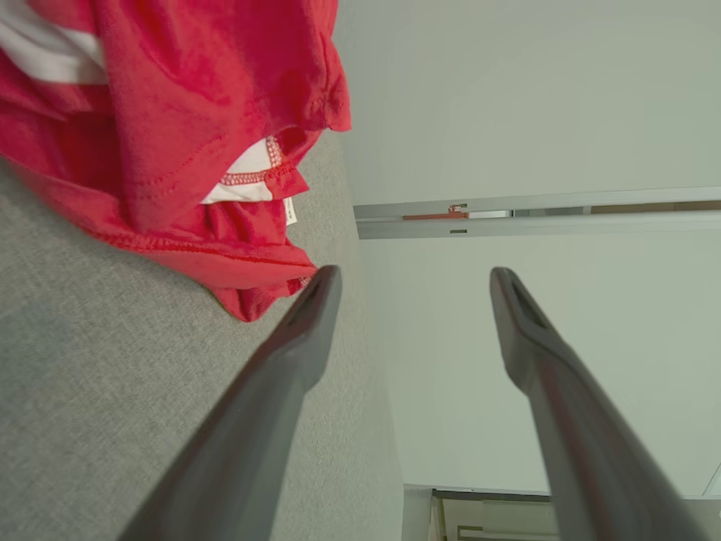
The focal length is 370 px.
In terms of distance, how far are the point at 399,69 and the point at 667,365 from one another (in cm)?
88.2

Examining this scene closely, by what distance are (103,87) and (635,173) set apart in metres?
0.77

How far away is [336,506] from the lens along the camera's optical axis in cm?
33.2

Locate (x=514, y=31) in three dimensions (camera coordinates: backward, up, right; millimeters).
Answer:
(-558, 392, 251)

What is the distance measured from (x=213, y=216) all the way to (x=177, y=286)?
0.123ft

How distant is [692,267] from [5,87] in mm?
946

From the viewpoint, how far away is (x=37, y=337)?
0.409 feet

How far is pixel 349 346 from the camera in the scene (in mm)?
373

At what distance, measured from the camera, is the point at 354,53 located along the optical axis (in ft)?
2.10

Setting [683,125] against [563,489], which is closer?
[563,489]

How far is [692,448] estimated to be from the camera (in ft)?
2.86

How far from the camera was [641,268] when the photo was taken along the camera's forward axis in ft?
2.25

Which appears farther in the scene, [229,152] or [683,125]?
[683,125]

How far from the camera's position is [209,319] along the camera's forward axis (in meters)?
0.19

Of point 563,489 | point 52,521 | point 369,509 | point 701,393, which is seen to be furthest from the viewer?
point 701,393

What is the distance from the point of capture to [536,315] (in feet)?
0.27

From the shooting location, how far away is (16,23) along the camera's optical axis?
0.10m

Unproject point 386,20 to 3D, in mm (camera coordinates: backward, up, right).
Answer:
(-600, 424, 43)

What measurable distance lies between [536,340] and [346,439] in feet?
1.06

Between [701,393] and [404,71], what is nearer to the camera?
[404,71]

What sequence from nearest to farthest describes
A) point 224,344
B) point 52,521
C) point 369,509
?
1. point 52,521
2. point 224,344
3. point 369,509

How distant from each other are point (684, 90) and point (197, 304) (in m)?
0.77

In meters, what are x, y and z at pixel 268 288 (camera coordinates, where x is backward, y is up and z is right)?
(-0.208, -0.010, -0.050)
